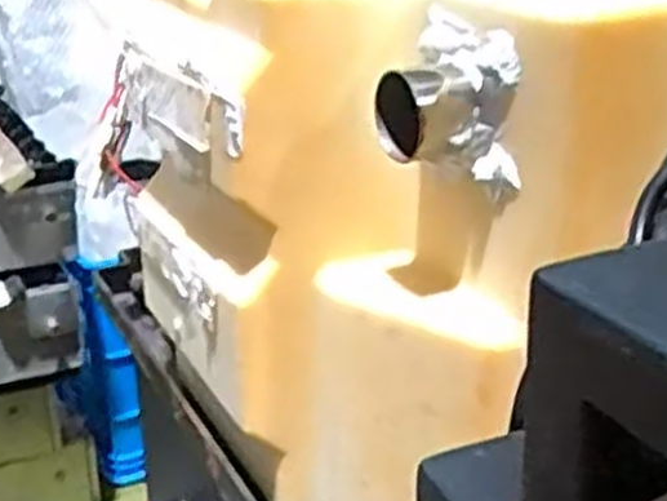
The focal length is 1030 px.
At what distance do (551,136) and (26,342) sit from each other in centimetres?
63.3

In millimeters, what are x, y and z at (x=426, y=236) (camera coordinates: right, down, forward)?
(35, -5, 397)

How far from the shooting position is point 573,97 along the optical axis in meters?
0.331

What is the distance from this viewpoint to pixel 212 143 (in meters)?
0.374

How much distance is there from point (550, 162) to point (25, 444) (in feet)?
2.422

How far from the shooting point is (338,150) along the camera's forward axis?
14.80 inches

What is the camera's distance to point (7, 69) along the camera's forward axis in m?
1.579

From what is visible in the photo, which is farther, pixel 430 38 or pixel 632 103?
pixel 430 38

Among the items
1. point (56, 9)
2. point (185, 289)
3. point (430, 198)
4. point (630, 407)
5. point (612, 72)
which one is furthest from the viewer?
point (56, 9)

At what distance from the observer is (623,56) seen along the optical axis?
301mm

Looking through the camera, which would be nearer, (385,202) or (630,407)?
(630,407)

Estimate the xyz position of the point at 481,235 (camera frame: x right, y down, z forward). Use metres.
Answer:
(0.053, -0.005, 0.377)

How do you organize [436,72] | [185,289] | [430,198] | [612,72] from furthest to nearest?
[185,289] > [430,198] > [436,72] > [612,72]

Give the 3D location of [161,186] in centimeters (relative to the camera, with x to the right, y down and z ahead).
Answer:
(-8.0, -3.0, 47.7)

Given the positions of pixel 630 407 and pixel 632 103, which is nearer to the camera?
pixel 630 407

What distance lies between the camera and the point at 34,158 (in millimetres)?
856

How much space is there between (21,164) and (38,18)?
822 mm

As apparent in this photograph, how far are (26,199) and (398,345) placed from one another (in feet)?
1.795

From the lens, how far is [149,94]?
0.437 meters

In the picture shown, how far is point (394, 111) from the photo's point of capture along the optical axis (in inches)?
13.70

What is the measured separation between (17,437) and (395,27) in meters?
0.716

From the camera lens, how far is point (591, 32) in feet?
0.987

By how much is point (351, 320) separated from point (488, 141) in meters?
0.088
